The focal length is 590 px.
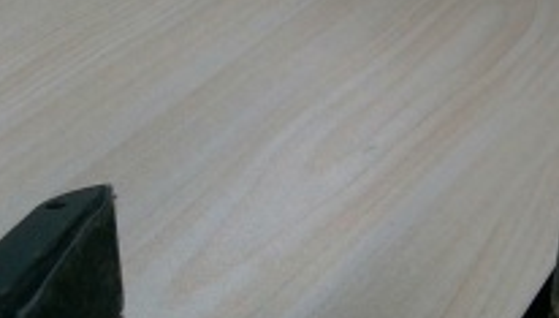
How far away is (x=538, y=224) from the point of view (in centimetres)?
15.7

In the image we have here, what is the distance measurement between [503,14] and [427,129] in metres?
0.07

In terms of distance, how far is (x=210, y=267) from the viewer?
142mm

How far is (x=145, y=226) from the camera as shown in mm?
147

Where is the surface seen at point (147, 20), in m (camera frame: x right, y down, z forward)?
(-0.042, -0.044, 0.190)

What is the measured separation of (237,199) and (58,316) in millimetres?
82

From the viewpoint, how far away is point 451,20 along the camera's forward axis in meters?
0.20

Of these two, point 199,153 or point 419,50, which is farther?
point 419,50

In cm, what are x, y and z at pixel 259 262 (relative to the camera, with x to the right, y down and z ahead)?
(-0.5, 2.5, 14.4)

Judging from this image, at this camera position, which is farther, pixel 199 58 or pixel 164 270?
pixel 199 58

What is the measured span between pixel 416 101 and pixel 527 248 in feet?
0.18

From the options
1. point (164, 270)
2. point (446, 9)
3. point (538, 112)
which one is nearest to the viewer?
point (164, 270)

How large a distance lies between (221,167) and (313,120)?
3.1 centimetres

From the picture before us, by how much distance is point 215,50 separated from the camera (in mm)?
184

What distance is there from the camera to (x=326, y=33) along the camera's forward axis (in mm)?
193

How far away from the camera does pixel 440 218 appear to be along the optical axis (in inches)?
6.14

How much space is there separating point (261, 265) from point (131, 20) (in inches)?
3.70

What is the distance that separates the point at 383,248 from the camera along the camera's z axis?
0.490 ft

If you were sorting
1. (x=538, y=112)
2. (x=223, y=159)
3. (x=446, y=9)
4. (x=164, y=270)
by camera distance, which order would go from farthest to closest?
(x=446, y=9), (x=538, y=112), (x=223, y=159), (x=164, y=270)

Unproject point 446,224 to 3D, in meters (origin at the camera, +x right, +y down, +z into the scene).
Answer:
(0.045, 0.017, 0.155)

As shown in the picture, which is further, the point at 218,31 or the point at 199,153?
the point at 218,31

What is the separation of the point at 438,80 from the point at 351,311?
3.29 inches

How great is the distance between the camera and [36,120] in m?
0.16
